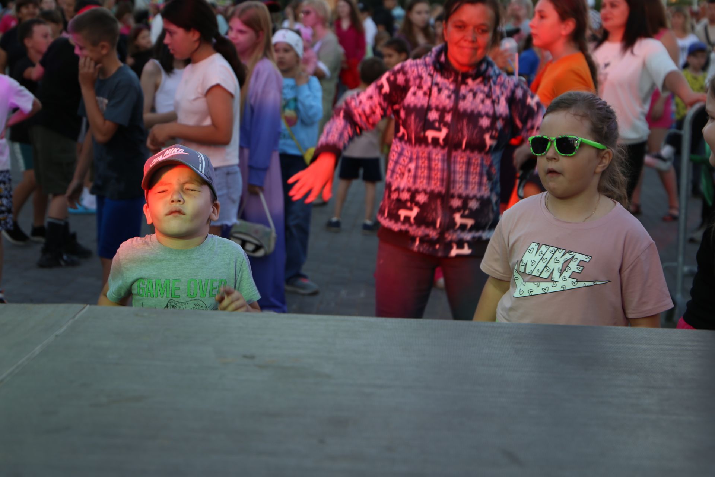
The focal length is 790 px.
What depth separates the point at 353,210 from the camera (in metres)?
8.84

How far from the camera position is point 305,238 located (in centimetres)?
589

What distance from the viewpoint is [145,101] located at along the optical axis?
5.23m

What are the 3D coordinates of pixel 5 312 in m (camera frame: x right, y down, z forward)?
(-0.63, 0.13, 1.40)

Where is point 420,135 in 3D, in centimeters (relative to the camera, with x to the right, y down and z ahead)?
(25, -40, 308)

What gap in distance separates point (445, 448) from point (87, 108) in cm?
397

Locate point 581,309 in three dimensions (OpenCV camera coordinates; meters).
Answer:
(0.66, 0.21, 2.30)

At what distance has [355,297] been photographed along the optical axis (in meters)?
5.70

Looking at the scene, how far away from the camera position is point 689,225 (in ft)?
27.1

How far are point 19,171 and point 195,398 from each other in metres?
9.84

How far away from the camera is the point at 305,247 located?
5961mm

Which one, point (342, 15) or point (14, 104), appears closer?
point (14, 104)

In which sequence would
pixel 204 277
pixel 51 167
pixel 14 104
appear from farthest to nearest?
pixel 51 167 → pixel 14 104 → pixel 204 277

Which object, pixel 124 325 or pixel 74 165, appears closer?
pixel 124 325

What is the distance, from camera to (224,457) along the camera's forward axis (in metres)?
0.90

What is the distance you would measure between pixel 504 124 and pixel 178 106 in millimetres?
1968

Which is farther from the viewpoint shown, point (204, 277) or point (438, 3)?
point (438, 3)

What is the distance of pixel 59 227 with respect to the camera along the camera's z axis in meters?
6.19

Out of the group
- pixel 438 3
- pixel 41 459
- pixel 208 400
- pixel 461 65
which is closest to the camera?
pixel 41 459

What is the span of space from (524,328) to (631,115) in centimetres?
407

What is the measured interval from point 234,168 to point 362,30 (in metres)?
7.90

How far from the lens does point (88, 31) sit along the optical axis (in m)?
4.54

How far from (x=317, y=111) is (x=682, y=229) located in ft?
8.98
